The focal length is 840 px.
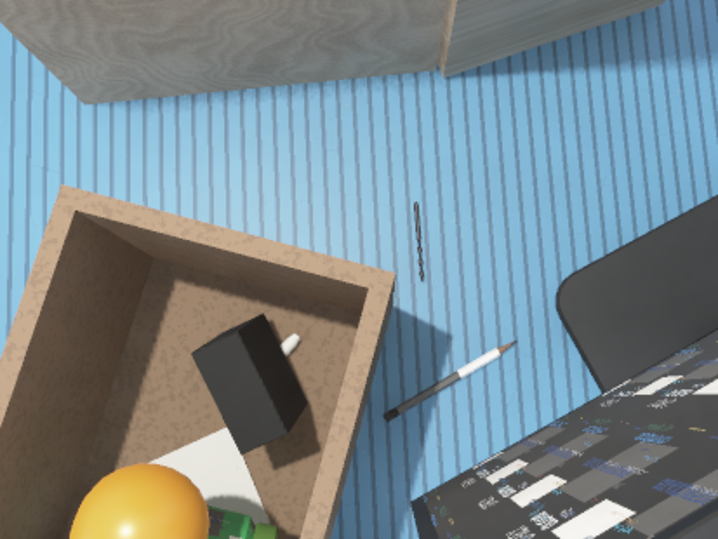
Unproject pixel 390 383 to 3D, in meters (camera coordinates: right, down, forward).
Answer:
(0.024, 0.087, 0.646)

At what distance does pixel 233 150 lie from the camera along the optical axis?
2.224 ft

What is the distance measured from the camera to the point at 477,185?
668 millimetres

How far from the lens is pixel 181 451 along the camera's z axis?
63.7cm

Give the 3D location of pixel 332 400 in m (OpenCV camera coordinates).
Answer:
(-0.019, 0.099, 0.643)

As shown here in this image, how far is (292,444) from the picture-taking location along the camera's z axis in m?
0.639

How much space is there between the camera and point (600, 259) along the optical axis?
2.118 feet

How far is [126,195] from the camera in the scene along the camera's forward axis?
67.5 cm

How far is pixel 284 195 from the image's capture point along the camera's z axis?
2.202 ft

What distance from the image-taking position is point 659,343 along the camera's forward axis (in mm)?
634
